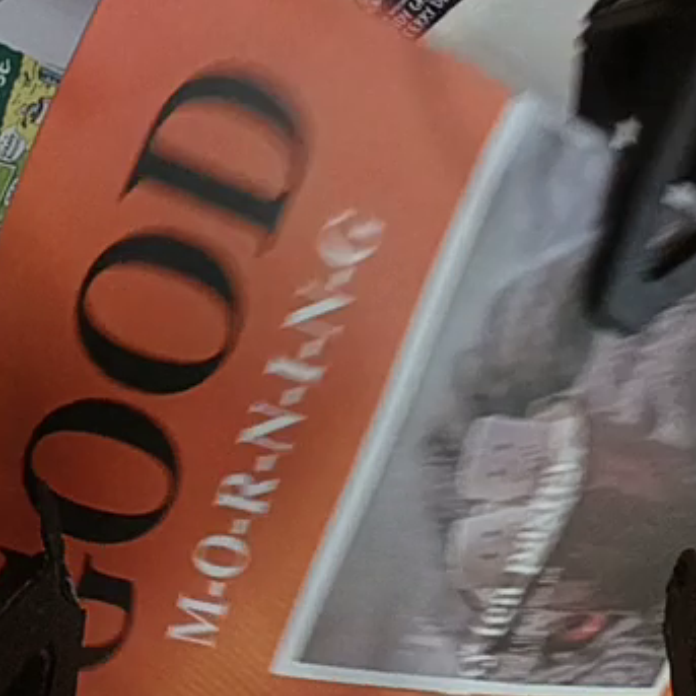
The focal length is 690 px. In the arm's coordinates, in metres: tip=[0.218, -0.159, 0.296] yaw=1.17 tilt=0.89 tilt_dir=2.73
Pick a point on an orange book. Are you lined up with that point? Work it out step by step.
Orange book: pixel (378, 502)
Where the gripper would land, going straight down: (374, 582)
Gap right in the picture ≈ 0.001 m
Gap up in the picture ≈ 0.021 m
Picture right, in the arm's axes = (cos(yaw), sin(yaw)) = (cos(1.17), sin(1.17)) = (0.390, 0.921)
Picture up, in the arm's axes = (-sin(yaw), cos(yaw)) = (-0.921, 0.390)
Move = gap right × picture right + gap up × picture up = 0.001 × (0.390, 0.921) + 0.021 × (-0.921, 0.390) = (-0.019, 0.009) m
Target = tip + move = (0.218, -0.159) + (-0.019, 0.009) = (0.199, -0.150) m
Length of the move = √((-0.019)² + 0.009²) = 0.021 m
Lined up (within 0.02 m)? 0.021 ≥ 0.02, so no
